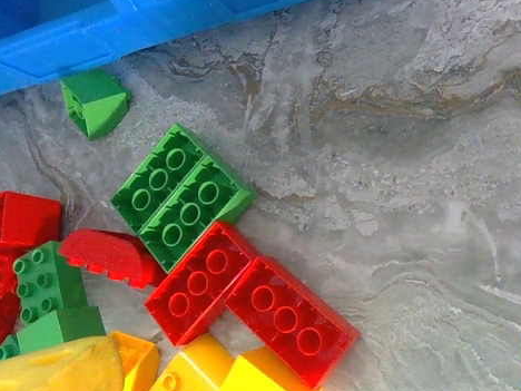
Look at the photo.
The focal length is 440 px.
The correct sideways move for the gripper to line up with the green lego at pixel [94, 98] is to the left.
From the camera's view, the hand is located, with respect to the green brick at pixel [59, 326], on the right.
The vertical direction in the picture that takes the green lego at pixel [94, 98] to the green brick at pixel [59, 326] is down.
